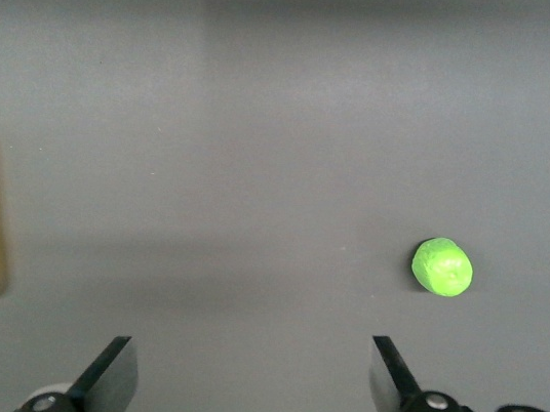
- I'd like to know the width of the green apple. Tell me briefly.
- Something like 0.079 metres.
